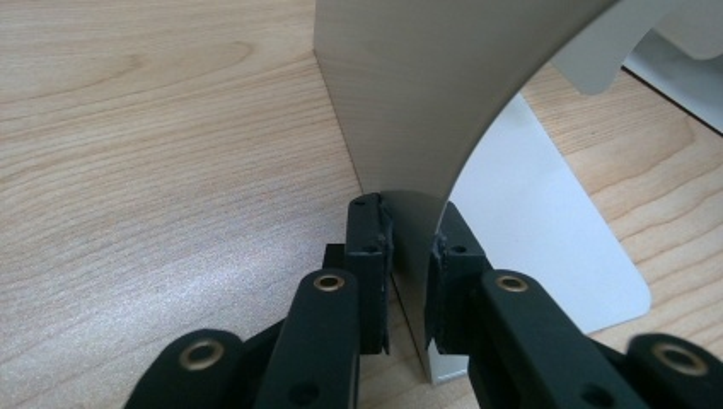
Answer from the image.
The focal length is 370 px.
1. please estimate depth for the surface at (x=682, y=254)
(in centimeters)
Close to 13.3 cm.
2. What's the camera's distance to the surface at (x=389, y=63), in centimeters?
The camera is 8.0 cm from the surface at (x=389, y=63).
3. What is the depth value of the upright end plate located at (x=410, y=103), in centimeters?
Roughly 7.5 cm.
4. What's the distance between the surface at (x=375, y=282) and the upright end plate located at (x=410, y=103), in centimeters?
That's roughly 3.6 cm.
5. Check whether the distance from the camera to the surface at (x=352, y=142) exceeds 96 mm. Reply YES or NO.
YES
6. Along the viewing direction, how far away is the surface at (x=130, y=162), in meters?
0.115 m.
